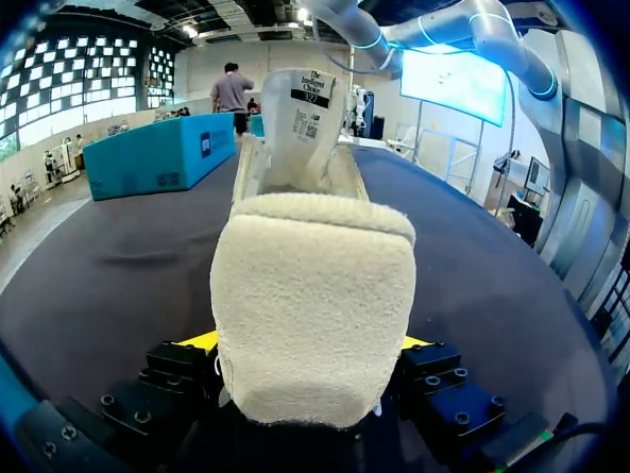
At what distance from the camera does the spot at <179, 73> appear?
The spot at <179, 73> sits about 484.2 cm away.
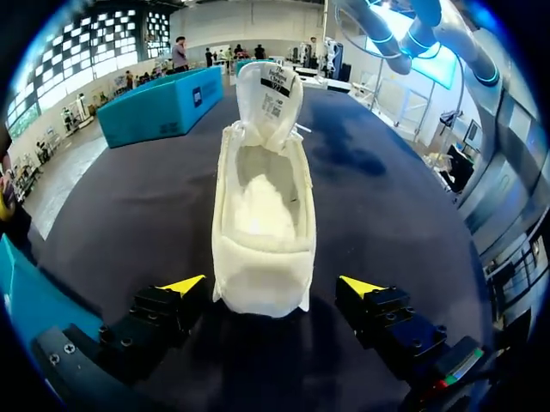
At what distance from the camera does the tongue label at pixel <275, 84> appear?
The tongue label at pixel <275, 84> sits about 14.0 cm away.
